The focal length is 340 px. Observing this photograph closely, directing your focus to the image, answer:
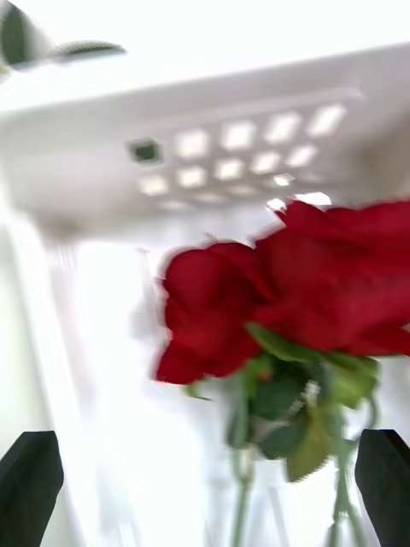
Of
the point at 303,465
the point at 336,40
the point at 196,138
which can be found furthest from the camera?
the point at 303,465

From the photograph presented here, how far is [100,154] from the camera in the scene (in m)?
0.165

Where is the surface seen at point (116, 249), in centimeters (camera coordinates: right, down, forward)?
(-5.9, -1.7, 23.5)

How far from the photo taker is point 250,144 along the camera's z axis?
7.50 inches

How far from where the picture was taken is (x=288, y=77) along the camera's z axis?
0.468 feet

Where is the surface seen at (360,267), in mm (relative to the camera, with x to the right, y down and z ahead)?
(72, -3, 152)

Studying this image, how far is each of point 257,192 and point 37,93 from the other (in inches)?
6.09

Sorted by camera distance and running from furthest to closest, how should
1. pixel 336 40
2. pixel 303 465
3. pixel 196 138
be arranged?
pixel 303 465 > pixel 196 138 > pixel 336 40

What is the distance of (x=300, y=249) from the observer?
16.1 centimetres

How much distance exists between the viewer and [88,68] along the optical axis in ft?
0.416

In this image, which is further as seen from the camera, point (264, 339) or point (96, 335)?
point (96, 335)

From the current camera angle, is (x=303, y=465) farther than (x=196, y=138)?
Yes

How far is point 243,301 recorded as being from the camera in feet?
0.569

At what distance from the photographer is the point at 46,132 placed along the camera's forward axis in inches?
5.55

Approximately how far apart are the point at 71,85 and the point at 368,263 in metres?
0.145

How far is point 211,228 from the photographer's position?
240mm

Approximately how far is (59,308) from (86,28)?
21.4 cm

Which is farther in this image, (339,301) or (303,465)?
(303,465)

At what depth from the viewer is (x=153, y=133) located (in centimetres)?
16.0

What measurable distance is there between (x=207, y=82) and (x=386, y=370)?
0.227 metres

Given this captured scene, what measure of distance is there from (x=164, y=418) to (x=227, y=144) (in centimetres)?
18.0

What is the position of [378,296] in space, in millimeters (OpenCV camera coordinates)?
(82, 10, 154)

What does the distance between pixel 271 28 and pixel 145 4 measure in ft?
0.328
